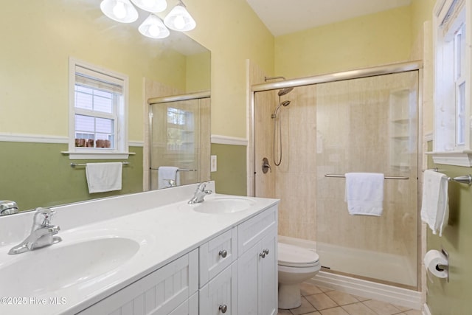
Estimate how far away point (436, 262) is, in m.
1.275
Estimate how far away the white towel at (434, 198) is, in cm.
119.7
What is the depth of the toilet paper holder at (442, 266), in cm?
127.4
